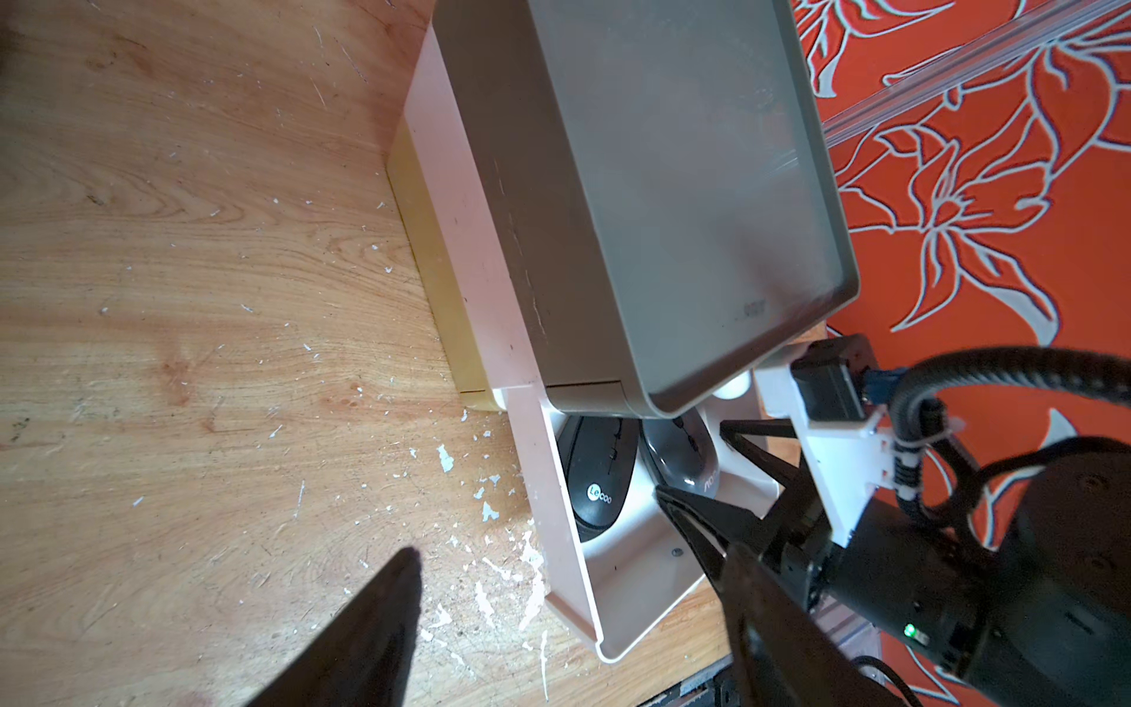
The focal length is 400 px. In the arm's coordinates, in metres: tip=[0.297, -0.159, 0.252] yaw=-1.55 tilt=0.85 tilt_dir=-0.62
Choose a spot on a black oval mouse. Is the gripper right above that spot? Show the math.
Black oval mouse: at (594, 477)
Going straight down, the gripper lands at: (387, 468)
Gap right in the image ≈ 0.124 m
Gap up in the image ≈ -0.006 m
Image right, in the arm's axes = (cos(yaw), sin(yaw)) = (cos(-1.55), sin(-1.55)) = (0.021, -1.000)
Image up, in the arm's axes = (-sin(yaw), cos(yaw)) = (1.000, 0.021)
Move = gap right × image right + gap up × image up = 0.124 × (0.021, -1.000) + (-0.006) × (1.000, 0.021) = (-0.003, -0.124) m
Target = tip + move = (0.297, -0.159) + (-0.003, -0.124) = (0.294, -0.283) m
Distance to move = √((-0.003)² + (-0.124)²) = 0.124 m
Lined up (within 0.02 m)? 0.124 ≥ 0.02, so no
